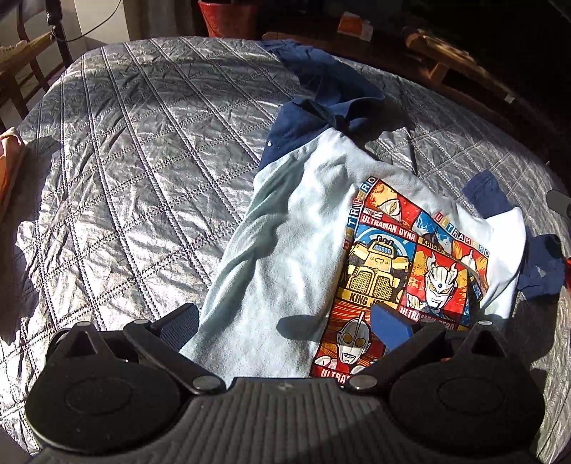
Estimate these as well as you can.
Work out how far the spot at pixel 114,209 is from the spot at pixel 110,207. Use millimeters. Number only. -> 6
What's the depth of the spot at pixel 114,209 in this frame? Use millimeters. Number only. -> 218
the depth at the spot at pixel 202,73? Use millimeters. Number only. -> 316
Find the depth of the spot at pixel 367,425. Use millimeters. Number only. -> 44
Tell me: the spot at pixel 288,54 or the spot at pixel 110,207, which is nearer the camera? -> spot at pixel 110,207
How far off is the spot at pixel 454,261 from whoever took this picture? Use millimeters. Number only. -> 196
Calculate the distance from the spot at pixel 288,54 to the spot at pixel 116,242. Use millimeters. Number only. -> 377
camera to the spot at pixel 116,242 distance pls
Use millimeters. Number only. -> 204
